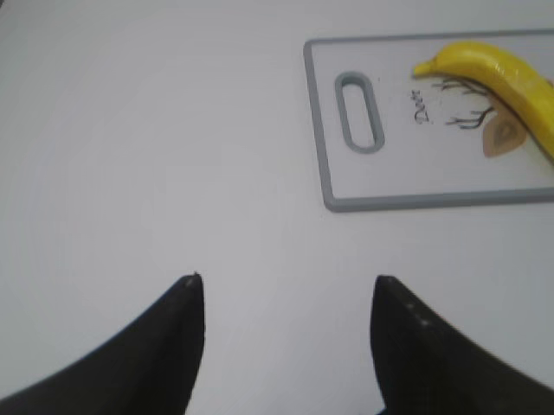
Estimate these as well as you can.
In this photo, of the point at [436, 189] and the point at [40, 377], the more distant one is the point at [436, 189].
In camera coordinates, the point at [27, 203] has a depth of 0.39 m.
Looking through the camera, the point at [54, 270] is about 0.36 m away.
